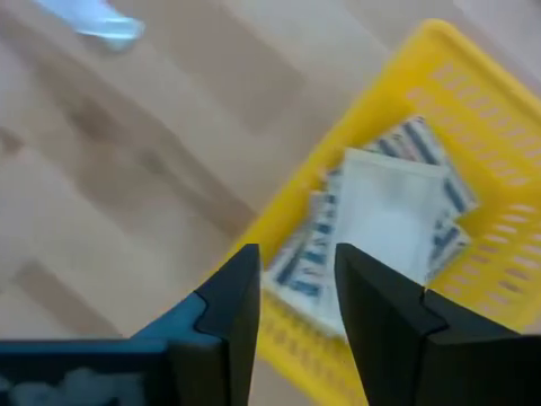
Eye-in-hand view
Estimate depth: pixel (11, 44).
Roughly 0.203 meters from the viewpoint.
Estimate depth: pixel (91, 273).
Roughly 0.205 meters from the viewpoint.
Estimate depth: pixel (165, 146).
Roughly 0.204 meters from the viewpoint.
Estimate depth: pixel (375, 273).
Roughly 0.084 meters from the viewpoint.
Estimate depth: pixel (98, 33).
Roughly 0.203 meters from the viewpoint.
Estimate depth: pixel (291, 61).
Roughly 0.203 meters from the viewpoint.
